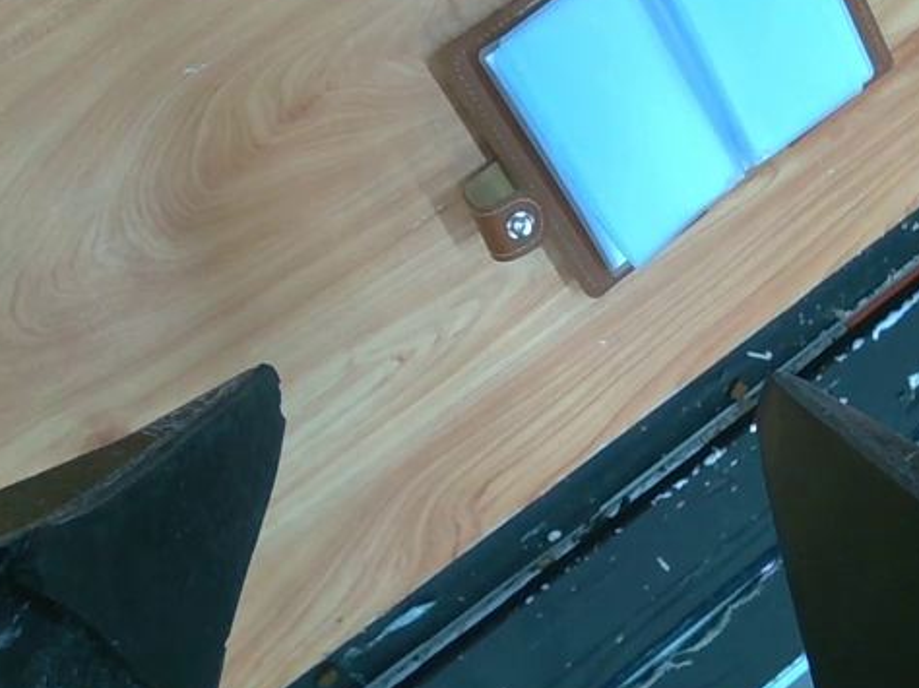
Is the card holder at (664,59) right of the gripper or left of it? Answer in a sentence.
Horizontally, the card holder at (664,59) is offset from the gripper to the right.
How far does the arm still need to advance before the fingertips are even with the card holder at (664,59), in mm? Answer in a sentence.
To be level with the card holder at (664,59), the gripper must still advance 171 millimetres.
